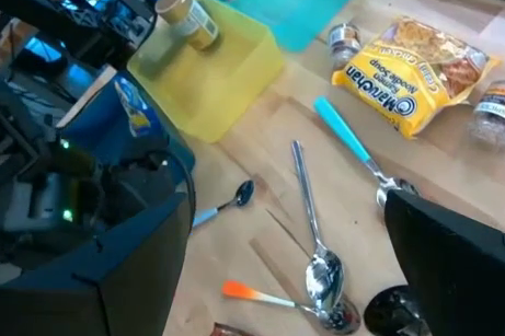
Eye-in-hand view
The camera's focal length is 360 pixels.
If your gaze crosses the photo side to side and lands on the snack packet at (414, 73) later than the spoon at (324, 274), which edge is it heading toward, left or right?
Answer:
Right.
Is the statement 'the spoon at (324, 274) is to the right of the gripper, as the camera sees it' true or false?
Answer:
True.
